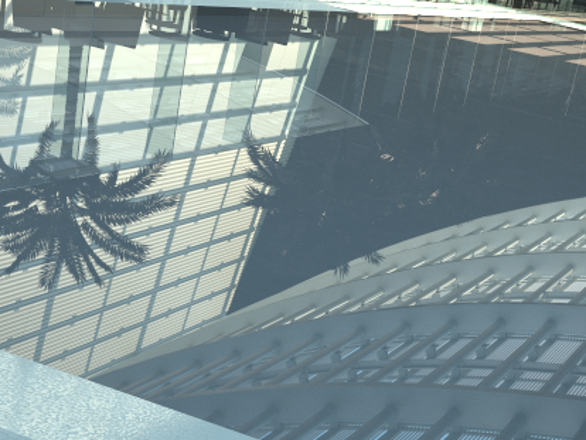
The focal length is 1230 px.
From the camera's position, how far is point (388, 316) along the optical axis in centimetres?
536

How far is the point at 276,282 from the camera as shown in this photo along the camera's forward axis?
556 centimetres

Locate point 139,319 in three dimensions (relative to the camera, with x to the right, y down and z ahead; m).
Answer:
(-0.58, 0.38, 4.73)

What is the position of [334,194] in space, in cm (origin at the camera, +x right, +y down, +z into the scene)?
(26, -15, 765)

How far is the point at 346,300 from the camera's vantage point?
547 centimetres

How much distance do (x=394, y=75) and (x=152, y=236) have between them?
932cm

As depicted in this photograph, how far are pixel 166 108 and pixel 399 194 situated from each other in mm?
2322

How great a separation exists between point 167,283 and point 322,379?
107 cm

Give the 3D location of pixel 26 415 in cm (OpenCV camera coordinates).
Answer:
(-79, 57, 364)

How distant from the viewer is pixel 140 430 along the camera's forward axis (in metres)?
3.69

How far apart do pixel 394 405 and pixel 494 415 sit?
385 millimetres

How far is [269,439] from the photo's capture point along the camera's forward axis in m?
3.83

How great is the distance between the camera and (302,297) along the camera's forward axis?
5.39 m

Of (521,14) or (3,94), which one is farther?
(521,14)

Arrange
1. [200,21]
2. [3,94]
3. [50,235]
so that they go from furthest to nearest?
[200,21] → [3,94] → [50,235]

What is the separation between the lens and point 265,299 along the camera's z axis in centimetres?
527

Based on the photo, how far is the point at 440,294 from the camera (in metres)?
5.85

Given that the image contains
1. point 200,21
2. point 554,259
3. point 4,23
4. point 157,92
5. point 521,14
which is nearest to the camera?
point 554,259

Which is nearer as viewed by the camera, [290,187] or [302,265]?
[302,265]

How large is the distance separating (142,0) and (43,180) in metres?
11.5

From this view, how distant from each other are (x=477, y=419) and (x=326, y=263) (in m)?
1.84

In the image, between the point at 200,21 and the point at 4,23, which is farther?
the point at 200,21

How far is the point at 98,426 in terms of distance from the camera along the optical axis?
3.66 meters
